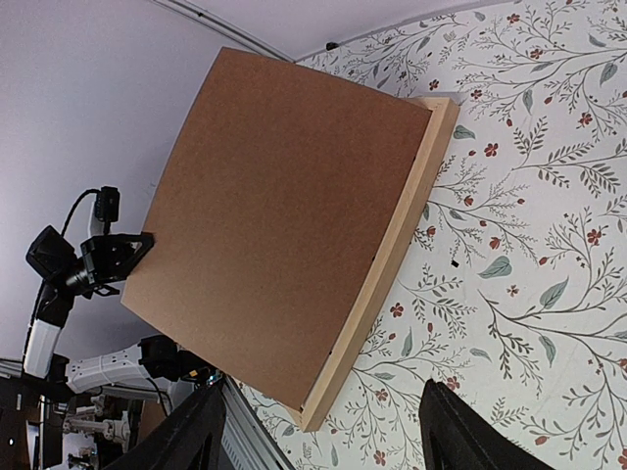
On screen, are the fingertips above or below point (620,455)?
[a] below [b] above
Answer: b
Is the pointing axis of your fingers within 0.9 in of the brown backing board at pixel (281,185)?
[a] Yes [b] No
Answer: b
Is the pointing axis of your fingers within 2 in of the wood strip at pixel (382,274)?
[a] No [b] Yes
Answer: a
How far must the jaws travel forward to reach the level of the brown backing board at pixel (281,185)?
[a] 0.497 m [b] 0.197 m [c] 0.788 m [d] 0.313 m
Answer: d
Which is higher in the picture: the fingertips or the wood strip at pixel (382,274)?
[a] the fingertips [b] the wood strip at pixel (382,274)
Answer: b
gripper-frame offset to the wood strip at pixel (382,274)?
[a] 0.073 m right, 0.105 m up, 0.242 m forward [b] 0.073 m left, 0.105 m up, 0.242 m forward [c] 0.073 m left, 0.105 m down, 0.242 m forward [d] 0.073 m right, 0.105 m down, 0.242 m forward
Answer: d
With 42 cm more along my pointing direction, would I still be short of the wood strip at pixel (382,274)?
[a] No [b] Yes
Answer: a
